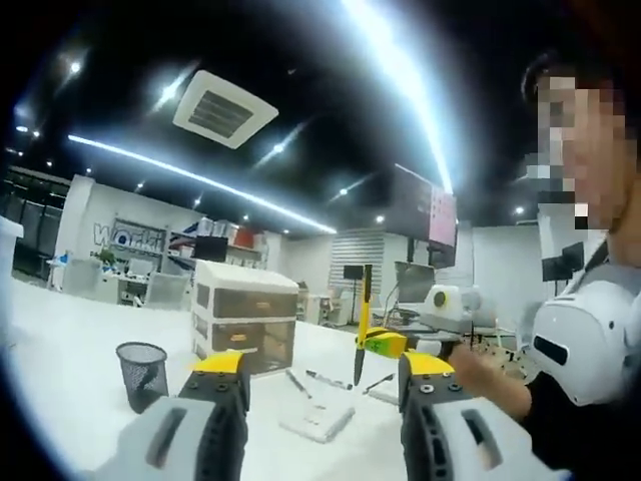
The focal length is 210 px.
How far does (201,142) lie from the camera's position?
239.4 centimetres

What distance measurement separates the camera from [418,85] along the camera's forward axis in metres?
1.235

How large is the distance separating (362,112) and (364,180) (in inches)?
60.93

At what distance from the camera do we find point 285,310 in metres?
0.498

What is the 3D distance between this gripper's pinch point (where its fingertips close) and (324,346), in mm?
697

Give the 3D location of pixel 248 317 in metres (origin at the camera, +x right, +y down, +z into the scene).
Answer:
(-0.160, 0.131, 0.414)

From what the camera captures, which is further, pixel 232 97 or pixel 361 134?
pixel 361 134

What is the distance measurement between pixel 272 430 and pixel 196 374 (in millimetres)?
272

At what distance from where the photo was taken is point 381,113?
76.33 inches

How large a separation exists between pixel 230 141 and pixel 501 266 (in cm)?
535.8

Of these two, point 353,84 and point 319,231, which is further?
point 319,231

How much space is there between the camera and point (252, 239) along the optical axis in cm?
568.3

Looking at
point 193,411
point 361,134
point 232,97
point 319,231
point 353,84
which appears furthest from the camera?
point 319,231

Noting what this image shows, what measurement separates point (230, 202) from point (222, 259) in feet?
7.501

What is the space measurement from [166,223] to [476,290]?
5640mm

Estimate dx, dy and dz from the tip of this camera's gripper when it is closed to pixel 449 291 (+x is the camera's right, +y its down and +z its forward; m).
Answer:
(0.175, 0.000, 0.129)

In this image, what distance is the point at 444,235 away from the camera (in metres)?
1.115

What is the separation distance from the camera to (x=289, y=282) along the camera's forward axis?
0.540 m

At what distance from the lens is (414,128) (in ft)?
6.782

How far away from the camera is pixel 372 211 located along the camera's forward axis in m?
4.643

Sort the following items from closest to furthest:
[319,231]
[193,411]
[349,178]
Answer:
[193,411]
[349,178]
[319,231]

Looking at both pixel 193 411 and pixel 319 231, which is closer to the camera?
pixel 193 411

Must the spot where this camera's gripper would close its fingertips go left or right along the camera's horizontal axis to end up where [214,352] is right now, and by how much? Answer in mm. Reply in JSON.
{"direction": "left", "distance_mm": 215}

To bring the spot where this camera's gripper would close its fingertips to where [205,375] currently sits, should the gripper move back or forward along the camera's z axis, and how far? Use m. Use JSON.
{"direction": "back", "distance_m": 0.056}

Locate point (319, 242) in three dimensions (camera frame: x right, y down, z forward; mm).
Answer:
(-137, -383, 6317)

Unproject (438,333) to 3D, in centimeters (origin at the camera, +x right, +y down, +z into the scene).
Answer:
(14.8, 10.2, 23.4)

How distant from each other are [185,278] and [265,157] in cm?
211.0
